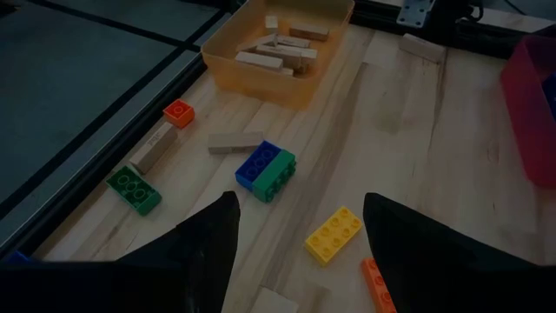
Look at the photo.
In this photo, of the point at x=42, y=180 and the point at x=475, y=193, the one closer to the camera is the point at x=475, y=193.
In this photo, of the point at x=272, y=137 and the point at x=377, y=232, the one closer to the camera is the point at x=377, y=232.
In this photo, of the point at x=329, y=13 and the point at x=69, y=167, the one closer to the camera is the point at x=329, y=13.
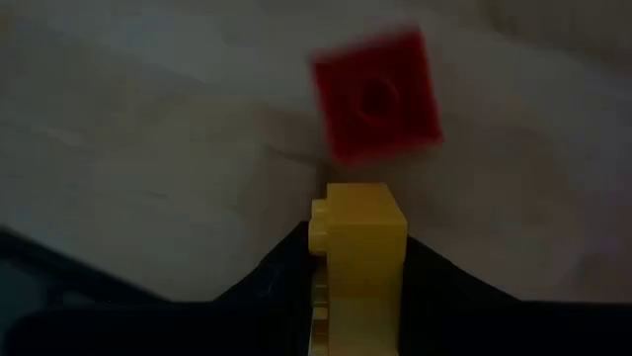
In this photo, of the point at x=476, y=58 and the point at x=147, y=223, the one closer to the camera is the point at x=476, y=58.
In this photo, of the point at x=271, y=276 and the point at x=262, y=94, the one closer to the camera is the point at x=271, y=276.
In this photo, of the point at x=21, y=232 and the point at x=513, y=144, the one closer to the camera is the point at x=513, y=144.
